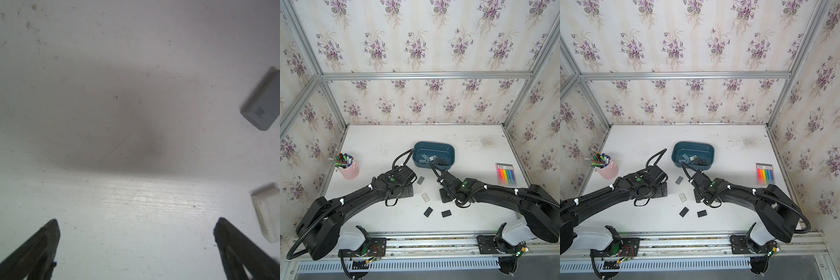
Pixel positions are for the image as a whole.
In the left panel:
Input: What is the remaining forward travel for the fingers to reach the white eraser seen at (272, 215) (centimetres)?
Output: Roughly 3.7 centimetres.
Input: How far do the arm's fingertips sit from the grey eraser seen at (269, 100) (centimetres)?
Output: Roughly 14.4 centimetres.
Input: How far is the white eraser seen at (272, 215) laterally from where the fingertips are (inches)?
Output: 4.9 inches right.
